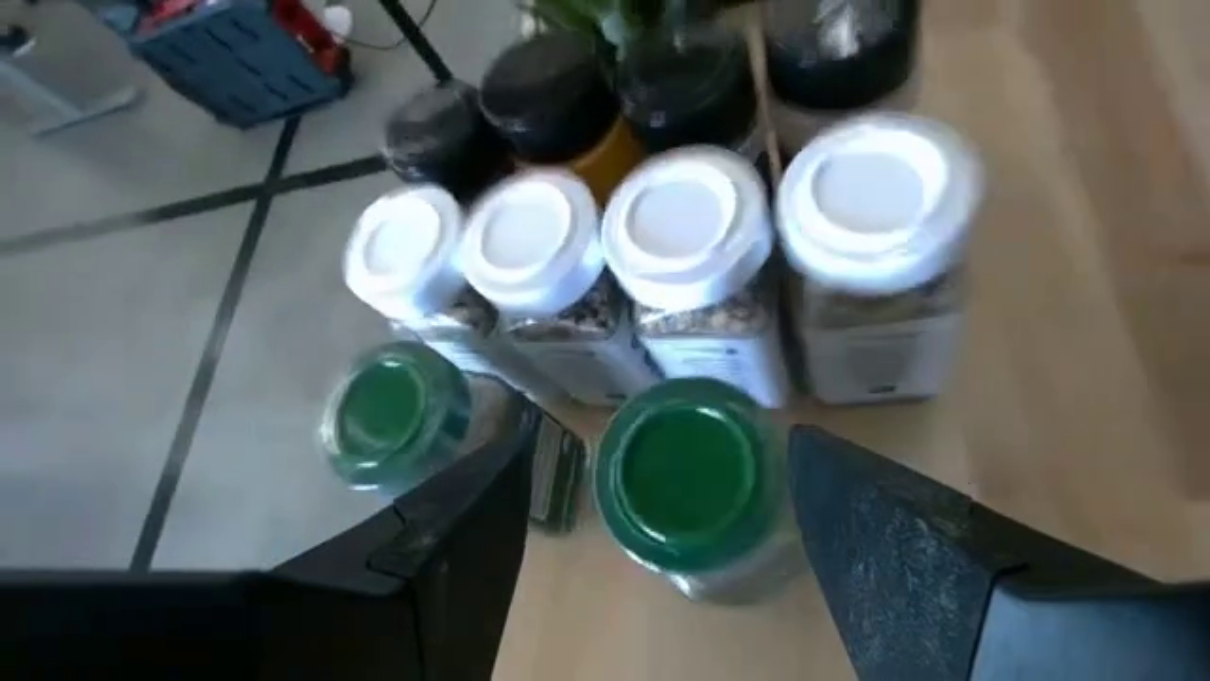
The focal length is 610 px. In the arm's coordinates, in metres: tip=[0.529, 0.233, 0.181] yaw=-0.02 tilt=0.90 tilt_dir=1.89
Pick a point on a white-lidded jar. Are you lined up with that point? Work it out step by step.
White-lidded jar: at (880, 192)
Where the gripper would land if lowered vertically: (705, 488)
Offset right in the picture ≈ 0.048 m
Offset up in the picture ≈ 0.065 m
Picture right, in the arm's axes = (cos(yaw), sin(yaw)) = (cos(-0.02), sin(-0.02)) = (1.000, -0.020)
Picture up, in the arm's axes = (-sin(yaw), cos(yaw)) = (0.020, 1.000)
Move = offset right × picture right + offset up × picture up = 0.048 × (1.000, -0.020) + 0.065 × (0.020, 1.000) = (0.049, 0.064) m
Target = tip + move = (0.529, 0.233) + (0.049, 0.064) = (0.578, 0.297) m
Length of the move = √(0.049² + 0.064²) = 0.081 m
Lined up (within 0.02 m)? 0.081 ≥ 0.02, so no
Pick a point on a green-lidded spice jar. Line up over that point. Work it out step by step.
Green-lidded spice jar: at (413, 415)
Where the gripper would land if lowered vertically: (705, 488)
Offset right in the picture ≈ -0.080 m
Offset up in the picture ≈ 0.027 m
Picture right, in the arm's axes = (cos(yaw), sin(yaw)) = (cos(-0.02), sin(-0.02)) = (1.000, -0.020)
Picture up, in the arm's axes = (-sin(yaw), cos(yaw)) = (0.020, 1.000)
Move = offset right × picture right + offset up × picture up = -0.080 × (1.000, -0.020) + 0.027 × (0.020, 1.000) = (-0.079, 0.029) m
Target = tip + move = (0.529, 0.233) + (-0.079, 0.029) = (0.450, 0.262) m
Length of the move = √((-0.079)² + 0.029²) = 0.084 m
Lined up already (within 0.02 m)? 0.084 ≥ 0.02, so no
